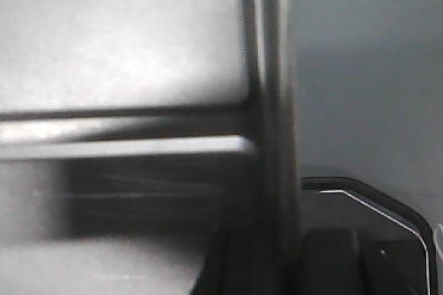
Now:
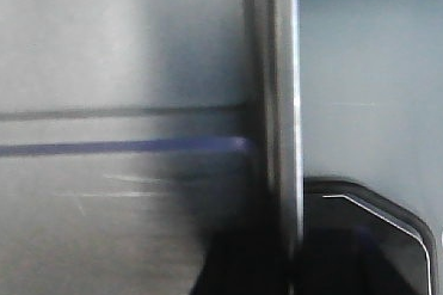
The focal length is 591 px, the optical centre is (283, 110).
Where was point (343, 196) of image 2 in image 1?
[341, 191]
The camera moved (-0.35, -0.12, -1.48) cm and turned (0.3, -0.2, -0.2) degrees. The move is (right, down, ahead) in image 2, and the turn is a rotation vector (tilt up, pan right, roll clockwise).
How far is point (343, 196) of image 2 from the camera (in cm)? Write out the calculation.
In image 1: (341, 191)
Lens distortion: small
With the camera's turn undone = (341, 191) rotated by (-0.3, 0.2, 0.2) degrees = (343, 194)
Shift in y = 194 - 196 = -2 px, too small to triangulate
Estimated depth: about 107.2 cm
